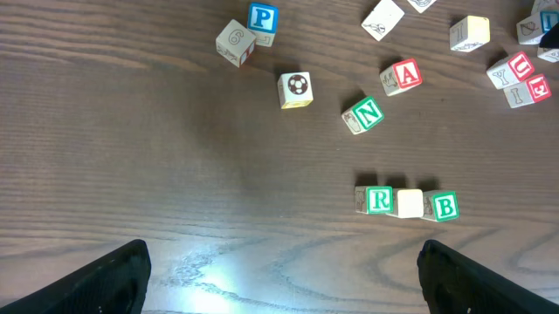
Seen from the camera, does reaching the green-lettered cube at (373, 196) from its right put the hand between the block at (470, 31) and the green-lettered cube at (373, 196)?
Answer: Yes.
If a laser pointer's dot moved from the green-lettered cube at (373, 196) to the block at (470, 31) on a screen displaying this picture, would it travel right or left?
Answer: Right.
